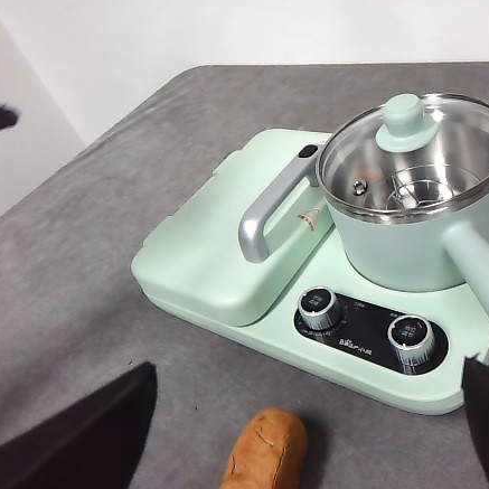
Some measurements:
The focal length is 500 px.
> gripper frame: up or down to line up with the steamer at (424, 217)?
down
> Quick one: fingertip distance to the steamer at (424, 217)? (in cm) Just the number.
26.0
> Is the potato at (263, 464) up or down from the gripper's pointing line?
down
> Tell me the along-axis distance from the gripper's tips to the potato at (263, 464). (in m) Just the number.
0.182
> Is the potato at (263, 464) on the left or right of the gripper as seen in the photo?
left
